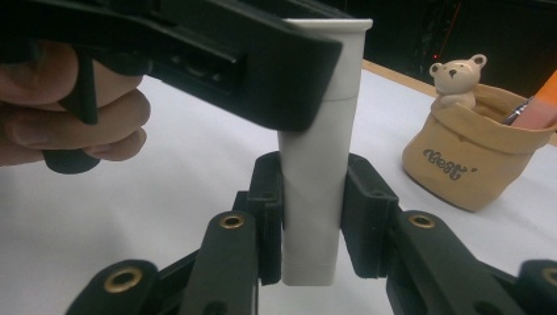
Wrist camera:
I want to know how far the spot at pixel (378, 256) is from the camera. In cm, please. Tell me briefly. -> The spot at pixel (378, 256) sits about 7.7 centimetres away.
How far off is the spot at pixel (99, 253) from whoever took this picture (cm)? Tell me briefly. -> About 17.0 centimetres from the camera.
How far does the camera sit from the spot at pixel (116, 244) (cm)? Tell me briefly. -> Looks like 17.6 centimetres.
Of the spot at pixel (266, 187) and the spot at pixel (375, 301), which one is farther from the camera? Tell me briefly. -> The spot at pixel (375, 301) is the farther one.
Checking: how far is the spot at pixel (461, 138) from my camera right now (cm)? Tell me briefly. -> 20.2 centimetres from the camera.
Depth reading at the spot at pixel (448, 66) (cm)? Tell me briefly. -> It's roughly 19.9 centimetres from the lens.
